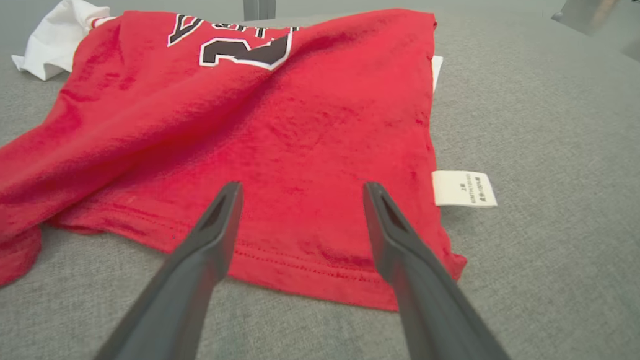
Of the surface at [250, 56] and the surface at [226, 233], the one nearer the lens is the surface at [226, 233].
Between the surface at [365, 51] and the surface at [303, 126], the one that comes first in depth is the surface at [303, 126].
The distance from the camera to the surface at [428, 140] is 21.9 centimetres.
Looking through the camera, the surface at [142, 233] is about 14.8 centimetres away.
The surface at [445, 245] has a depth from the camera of 17.4 centimetres.
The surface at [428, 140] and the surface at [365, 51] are 8.3 centimetres apart.
